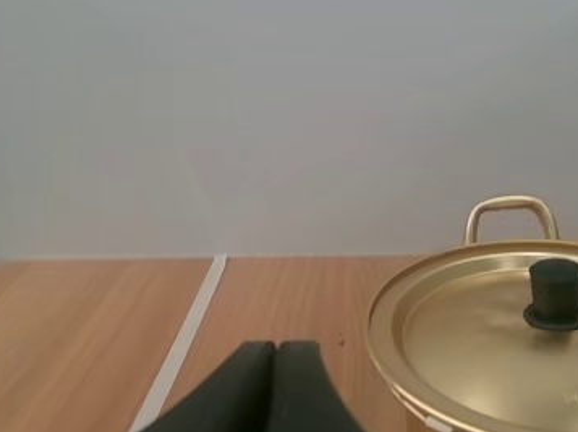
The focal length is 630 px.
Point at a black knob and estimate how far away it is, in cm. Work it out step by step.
Location: (556, 311)
Edges: (556, 259), (556, 330)
Apparent size = 330 - 259 = 71 px
Real size ≈ 3.1 cm
Depth = focal length · real size / apparent size = 630 · 3.1 / 71 = 27.5 cm
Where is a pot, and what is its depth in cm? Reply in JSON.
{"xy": [573, 379], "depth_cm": 25.0}
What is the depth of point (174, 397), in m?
0.366
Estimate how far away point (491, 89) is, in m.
0.445
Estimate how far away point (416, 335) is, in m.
0.292
